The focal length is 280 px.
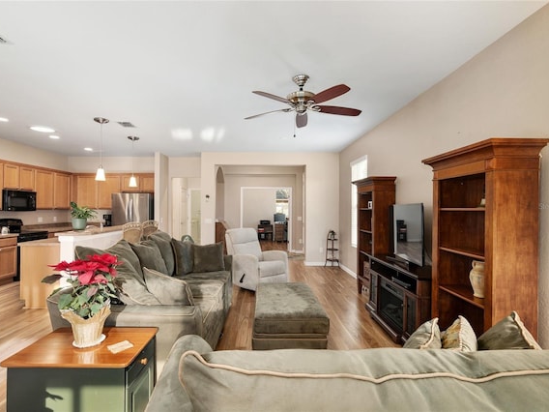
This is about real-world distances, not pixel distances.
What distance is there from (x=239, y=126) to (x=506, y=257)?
12.4ft

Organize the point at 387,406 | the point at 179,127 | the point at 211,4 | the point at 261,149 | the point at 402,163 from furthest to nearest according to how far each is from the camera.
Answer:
the point at 261,149 → the point at 179,127 → the point at 402,163 → the point at 211,4 → the point at 387,406

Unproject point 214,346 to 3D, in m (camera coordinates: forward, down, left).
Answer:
(2.62, 1.31, 0.57)

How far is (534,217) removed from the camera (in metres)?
1.90

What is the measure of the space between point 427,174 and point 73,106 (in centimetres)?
456

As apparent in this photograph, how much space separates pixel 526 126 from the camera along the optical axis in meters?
2.11

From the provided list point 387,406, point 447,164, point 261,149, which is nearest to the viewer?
point 387,406

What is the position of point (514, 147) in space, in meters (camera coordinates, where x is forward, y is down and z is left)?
(1.88, -0.37, -1.53)

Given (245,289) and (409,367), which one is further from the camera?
(245,289)

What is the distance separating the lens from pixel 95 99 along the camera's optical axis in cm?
345

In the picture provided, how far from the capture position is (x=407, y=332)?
2826 mm

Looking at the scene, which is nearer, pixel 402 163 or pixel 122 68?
pixel 122 68

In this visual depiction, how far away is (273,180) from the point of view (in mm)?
9684

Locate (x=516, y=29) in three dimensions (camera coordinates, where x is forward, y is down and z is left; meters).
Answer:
(2.16, -1.30, -1.78)

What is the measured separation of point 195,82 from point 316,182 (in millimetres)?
4272

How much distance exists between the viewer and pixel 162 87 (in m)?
3.15

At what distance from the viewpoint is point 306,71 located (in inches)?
110

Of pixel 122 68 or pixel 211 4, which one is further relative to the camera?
pixel 122 68

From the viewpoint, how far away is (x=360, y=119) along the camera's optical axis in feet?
14.2

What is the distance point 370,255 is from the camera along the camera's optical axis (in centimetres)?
390

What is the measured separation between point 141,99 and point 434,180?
338 centimetres

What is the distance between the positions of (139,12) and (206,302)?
7.81ft

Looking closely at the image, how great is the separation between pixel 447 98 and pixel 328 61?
4.43 feet
